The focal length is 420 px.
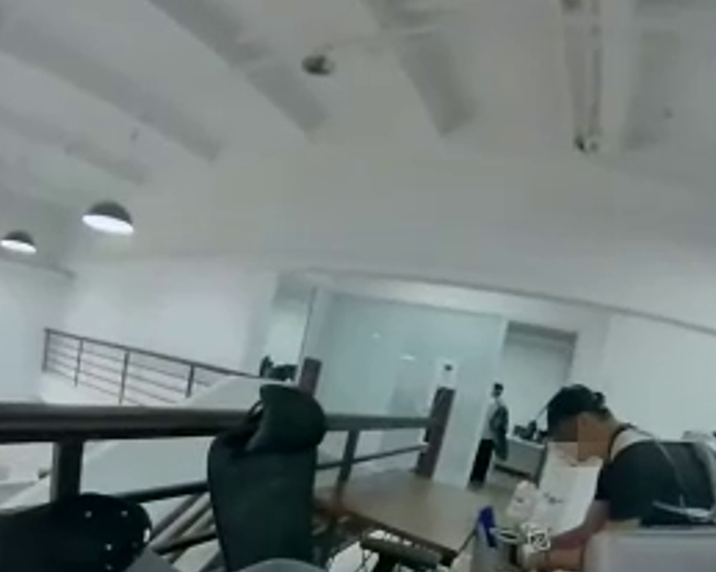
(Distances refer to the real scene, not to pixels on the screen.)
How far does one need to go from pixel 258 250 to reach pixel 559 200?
2.884 m

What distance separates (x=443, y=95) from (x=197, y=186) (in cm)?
303.3

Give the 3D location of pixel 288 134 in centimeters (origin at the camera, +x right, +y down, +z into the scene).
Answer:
(-69.6, -163.4, 455.1)

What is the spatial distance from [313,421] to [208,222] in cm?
425.0

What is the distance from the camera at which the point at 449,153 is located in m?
3.959

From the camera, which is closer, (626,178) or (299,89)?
(626,178)

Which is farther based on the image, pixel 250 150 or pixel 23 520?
pixel 250 150

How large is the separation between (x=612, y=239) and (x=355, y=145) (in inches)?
98.74

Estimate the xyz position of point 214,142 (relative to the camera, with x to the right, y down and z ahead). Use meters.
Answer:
(-1.575, -1.702, 4.762)

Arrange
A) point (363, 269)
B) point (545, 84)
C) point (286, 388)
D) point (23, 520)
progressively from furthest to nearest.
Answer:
point (363, 269), point (545, 84), point (286, 388), point (23, 520)

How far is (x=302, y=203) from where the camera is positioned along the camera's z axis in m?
4.409

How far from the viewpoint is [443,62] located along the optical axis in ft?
10.511

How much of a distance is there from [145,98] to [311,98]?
160.9cm

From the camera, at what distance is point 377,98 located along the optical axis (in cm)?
383.9

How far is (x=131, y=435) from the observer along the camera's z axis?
80.2 centimetres

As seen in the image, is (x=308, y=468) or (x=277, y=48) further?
(x=277, y=48)

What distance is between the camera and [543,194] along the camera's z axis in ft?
11.469

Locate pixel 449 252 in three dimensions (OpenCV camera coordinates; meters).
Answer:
(0.767, -0.293, 3.655)

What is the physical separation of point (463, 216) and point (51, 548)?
11.999 feet

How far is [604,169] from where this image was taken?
11.045 ft

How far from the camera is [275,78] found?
3726 millimetres

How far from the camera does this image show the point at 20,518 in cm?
49.0

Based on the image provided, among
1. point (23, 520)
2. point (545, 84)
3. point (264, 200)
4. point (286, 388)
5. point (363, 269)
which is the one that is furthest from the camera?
point (264, 200)
